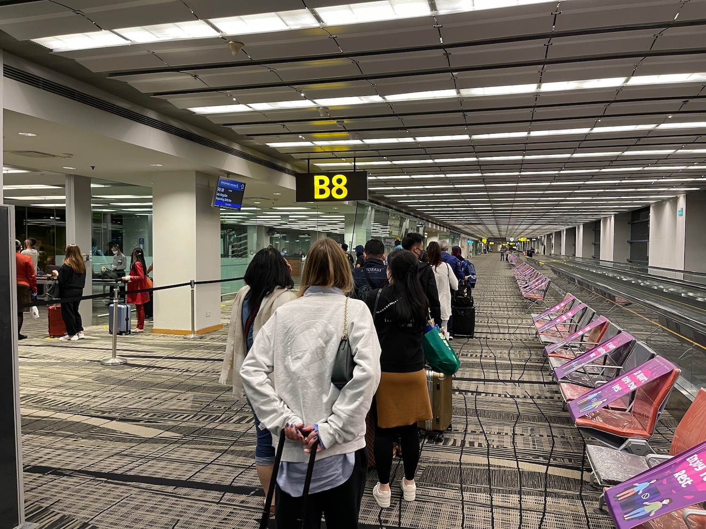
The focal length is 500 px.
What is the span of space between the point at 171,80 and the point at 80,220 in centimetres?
615

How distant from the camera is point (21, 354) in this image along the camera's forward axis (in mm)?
8336

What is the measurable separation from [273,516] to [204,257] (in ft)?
27.3

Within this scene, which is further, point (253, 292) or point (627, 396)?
point (627, 396)

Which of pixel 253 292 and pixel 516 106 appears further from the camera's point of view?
pixel 516 106

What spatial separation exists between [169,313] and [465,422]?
7476mm

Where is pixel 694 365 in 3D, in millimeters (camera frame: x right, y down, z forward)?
(3151, 928, 4578)

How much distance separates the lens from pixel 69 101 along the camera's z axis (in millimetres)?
6488

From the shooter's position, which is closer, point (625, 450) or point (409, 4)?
point (625, 450)

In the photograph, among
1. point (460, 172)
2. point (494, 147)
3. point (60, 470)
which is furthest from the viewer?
point (460, 172)

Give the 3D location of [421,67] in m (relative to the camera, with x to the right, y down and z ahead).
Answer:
(0.82, -2.37, 5.96)

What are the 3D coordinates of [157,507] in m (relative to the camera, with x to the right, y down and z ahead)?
(-1.32, 1.64, 3.36)

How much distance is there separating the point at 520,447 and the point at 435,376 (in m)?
0.94

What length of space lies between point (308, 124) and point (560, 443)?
6482mm

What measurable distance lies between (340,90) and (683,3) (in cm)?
394

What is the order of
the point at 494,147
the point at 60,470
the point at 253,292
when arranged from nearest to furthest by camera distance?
1. the point at 253,292
2. the point at 60,470
3. the point at 494,147

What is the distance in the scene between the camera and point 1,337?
2867 millimetres

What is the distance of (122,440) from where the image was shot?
14.9 feet

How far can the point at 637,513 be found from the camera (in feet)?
7.09

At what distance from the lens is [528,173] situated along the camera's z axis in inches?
586

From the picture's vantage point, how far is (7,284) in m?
2.94

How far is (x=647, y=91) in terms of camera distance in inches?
276

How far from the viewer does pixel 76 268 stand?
30.5 feet
